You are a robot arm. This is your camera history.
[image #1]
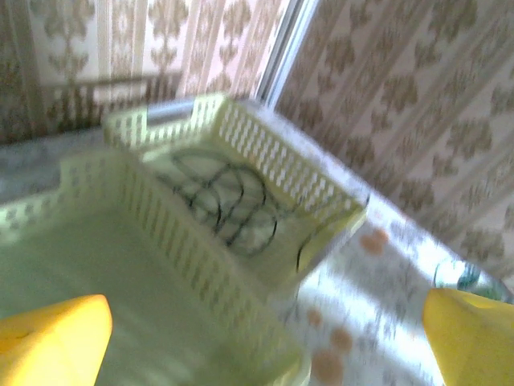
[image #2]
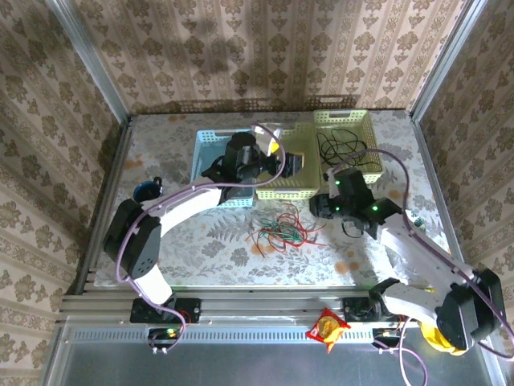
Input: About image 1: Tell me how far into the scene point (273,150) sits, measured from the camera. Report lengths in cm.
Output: 47.3 centimeters
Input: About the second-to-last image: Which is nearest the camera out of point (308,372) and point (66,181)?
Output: point (308,372)
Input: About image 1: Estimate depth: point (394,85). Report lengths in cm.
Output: 56.4 centimeters
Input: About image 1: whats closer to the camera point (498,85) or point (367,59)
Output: point (498,85)
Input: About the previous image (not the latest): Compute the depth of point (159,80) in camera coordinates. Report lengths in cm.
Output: 51.6 centimeters
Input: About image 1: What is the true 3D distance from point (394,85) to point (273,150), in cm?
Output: 27.7 centimeters
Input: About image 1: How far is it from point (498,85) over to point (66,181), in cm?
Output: 59.7 centimeters
